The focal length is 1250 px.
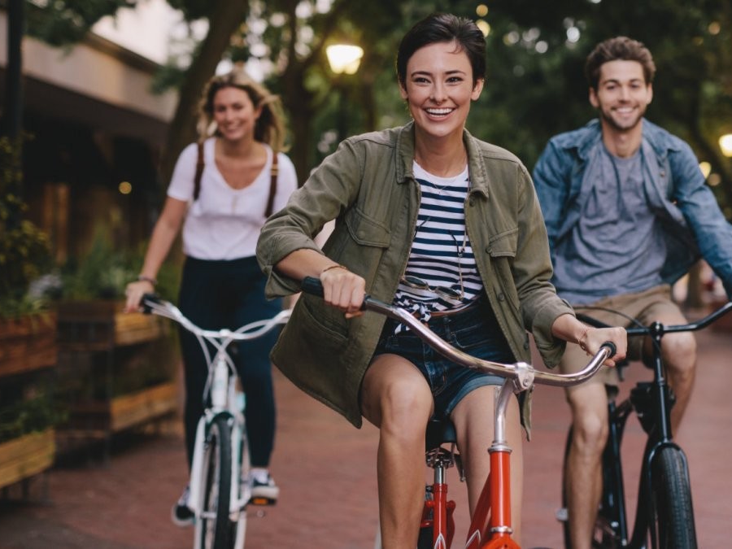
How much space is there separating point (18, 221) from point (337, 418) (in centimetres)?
464

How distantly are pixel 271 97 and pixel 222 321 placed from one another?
3.38ft

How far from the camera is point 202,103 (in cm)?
565

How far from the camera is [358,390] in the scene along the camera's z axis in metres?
3.35

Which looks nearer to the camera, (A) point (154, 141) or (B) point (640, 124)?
(B) point (640, 124)

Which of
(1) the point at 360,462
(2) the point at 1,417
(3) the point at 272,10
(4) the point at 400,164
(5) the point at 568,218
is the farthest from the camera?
(3) the point at 272,10

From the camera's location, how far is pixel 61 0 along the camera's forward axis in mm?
11307

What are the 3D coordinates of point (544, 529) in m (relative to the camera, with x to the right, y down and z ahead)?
(0.92, 1.31, 6.37)

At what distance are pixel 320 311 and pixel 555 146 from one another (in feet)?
5.74

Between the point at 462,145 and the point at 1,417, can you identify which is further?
the point at 1,417

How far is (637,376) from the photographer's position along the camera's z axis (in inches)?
623

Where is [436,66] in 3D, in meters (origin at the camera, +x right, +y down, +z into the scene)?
(0.19, -0.55, 3.30)

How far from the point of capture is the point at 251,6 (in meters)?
17.2

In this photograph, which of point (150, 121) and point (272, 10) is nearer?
point (272, 10)

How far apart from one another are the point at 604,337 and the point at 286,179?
2637mm

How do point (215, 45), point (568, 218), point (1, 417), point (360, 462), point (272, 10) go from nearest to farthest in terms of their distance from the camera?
point (568, 218) < point (1, 417) < point (360, 462) < point (215, 45) < point (272, 10)

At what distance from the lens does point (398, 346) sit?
137 inches

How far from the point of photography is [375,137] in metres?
3.48

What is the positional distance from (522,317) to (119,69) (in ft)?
64.7

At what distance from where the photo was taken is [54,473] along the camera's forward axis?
8.04 metres

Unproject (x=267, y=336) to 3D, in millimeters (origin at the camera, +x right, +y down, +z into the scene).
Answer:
(-427, 270, 5472)

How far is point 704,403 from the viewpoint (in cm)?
1334

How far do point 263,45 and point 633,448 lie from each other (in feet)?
34.6
